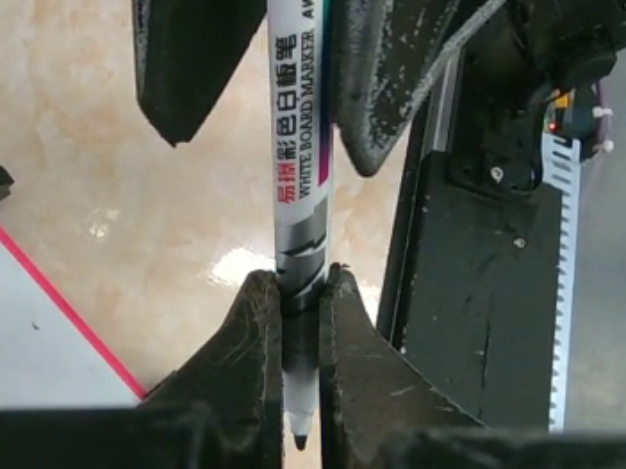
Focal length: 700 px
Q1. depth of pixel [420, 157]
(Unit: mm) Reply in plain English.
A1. The estimated depth of pixel [420, 157] from the camera is 516 millimeters.

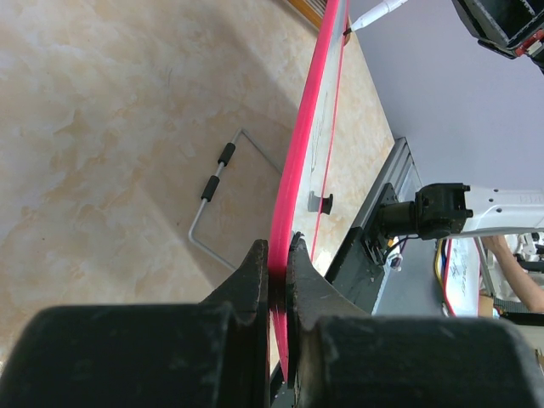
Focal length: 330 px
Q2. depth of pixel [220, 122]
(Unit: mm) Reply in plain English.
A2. The estimated depth of pixel [220, 122] from the camera is 355 millimeters.

